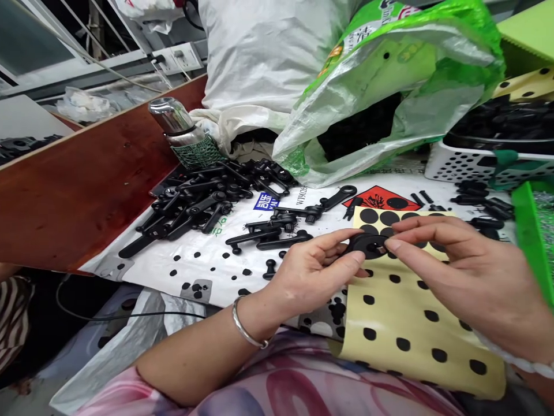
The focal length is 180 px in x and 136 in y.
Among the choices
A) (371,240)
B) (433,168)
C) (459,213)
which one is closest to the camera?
(371,240)

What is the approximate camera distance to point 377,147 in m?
0.312

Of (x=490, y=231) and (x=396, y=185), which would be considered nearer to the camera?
(x=490, y=231)

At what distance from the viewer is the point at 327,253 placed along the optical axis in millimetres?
199

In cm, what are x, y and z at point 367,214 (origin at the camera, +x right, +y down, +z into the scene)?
(16.1, 1.5, 32.4)

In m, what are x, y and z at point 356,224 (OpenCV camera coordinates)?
(0.136, 0.038, 0.312)

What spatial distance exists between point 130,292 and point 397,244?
0.853 meters

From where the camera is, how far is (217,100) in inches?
18.75

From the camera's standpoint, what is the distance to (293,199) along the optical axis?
389 mm

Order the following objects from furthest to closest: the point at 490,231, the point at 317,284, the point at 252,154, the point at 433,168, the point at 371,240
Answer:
the point at 252,154 > the point at 433,168 > the point at 490,231 > the point at 371,240 > the point at 317,284

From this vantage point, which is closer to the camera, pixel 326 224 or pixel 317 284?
pixel 317 284

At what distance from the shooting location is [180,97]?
47.6cm

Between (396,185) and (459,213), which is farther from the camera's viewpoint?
(396,185)

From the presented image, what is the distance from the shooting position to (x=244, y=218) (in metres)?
0.374

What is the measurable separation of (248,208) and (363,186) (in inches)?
9.96

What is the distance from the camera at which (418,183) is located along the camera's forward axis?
0.361 meters

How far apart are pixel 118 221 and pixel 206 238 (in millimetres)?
194

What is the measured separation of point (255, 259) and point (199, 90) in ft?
2.120

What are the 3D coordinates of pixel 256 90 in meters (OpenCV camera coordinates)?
(-0.049, -0.367, 0.419)

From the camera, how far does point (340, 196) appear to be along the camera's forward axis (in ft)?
1.178

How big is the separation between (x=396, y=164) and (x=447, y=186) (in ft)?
0.375

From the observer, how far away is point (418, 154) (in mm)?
420

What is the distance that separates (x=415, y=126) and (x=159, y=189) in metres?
0.563
